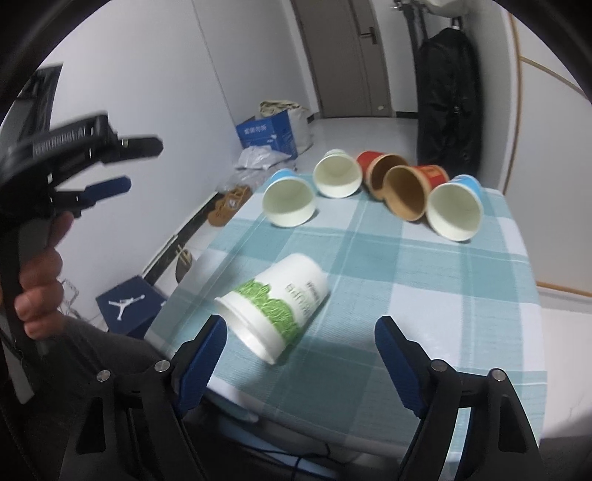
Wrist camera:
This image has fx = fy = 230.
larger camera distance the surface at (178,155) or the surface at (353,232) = surface at (178,155)
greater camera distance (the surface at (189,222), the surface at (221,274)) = surface at (189,222)
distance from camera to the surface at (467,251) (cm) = 21.2
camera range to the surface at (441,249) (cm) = 22.5
